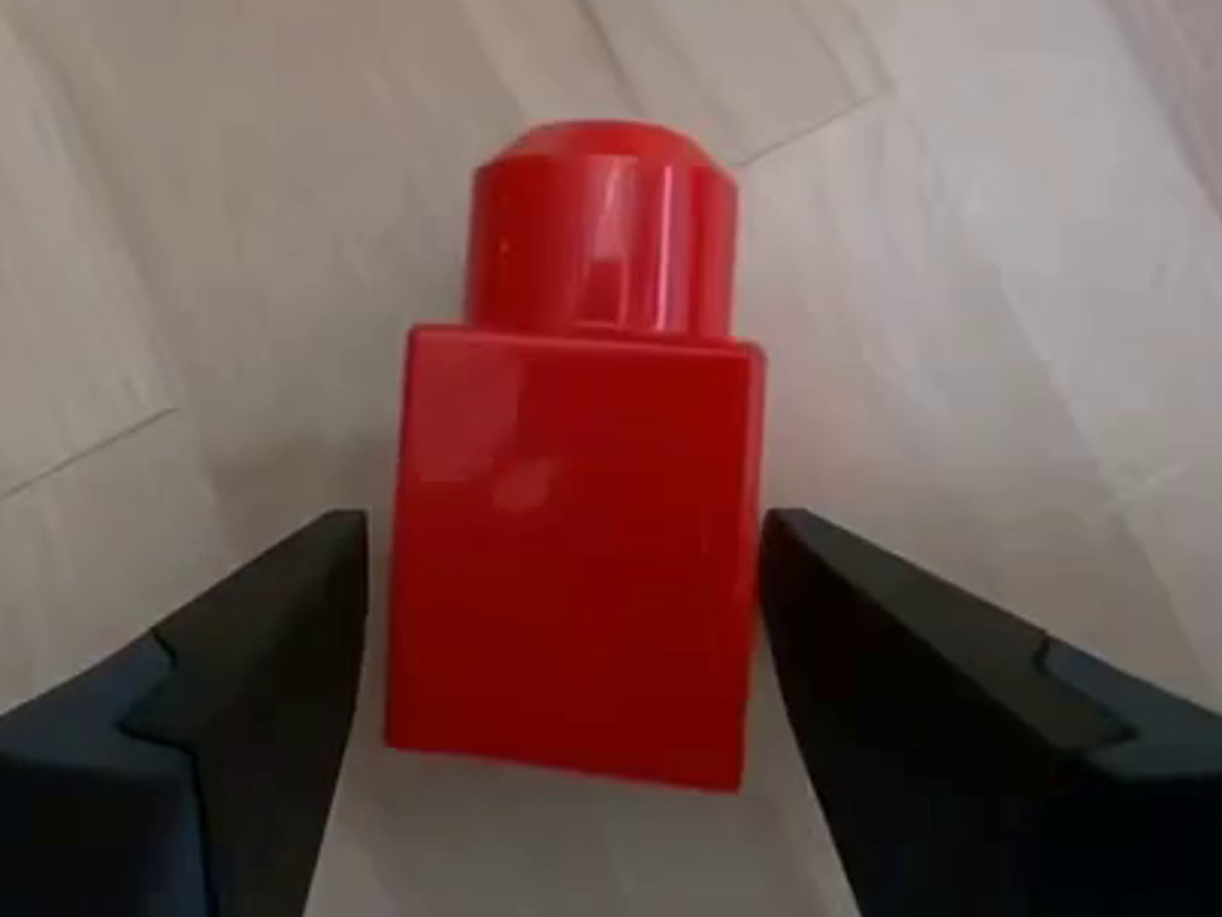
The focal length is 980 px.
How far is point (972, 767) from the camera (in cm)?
6.8
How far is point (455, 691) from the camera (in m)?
0.080
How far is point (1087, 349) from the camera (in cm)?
10.3
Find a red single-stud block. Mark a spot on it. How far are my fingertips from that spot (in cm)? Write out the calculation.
Where the fingertips would meet: at (568, 544), depth ≈ 10.9 cm
Red single-stud block: at (579, 509), depth ≈ 7.9 cm
Forward = object depth - fingertip depth = 7.9 - 10.9 = -3.0 cm
Right of the fingertips ≈ -0.2 cm
Down from the fingertips ≈ -0.8 cm
Distance = √(forward² + right² + down²) = √((-3.0)² + (-0.2)² + (-0.8)²) = 3.1 cm
